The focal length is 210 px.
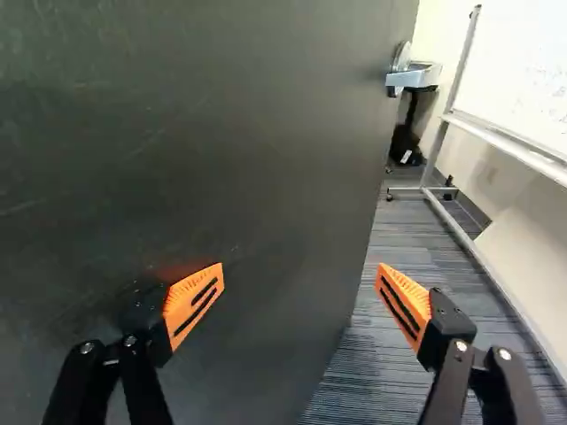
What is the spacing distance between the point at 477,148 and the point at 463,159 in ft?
0.509

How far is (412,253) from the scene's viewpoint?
4.388ft

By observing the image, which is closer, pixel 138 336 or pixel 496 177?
pixel 138 336

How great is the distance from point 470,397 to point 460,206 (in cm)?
139.9

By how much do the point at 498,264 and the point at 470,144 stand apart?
0.988m

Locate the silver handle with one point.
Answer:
(413, 76)

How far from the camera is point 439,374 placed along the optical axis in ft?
0.293

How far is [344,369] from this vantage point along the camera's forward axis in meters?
0.861

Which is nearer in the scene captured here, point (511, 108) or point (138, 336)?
point (138, 336)

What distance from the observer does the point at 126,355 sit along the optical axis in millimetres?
96

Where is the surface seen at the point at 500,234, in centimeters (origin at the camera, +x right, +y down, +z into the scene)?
(114.6, 7.2, 112.7)

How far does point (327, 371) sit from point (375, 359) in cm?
21.0

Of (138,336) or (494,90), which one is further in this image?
(494,90)

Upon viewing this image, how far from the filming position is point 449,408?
0.254 ft

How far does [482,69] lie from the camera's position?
1100 mm

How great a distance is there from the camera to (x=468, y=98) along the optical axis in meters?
1.221

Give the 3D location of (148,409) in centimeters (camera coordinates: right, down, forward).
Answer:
(-5.3, 7.0, 7.6)

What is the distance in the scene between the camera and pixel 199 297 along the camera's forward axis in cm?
15.9
